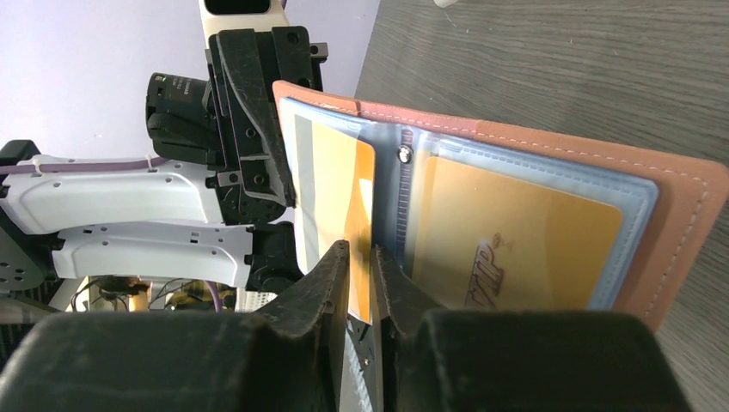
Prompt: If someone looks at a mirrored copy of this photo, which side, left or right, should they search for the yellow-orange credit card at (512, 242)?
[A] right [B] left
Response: B

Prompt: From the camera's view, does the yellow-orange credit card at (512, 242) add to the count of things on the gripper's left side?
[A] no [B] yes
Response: A

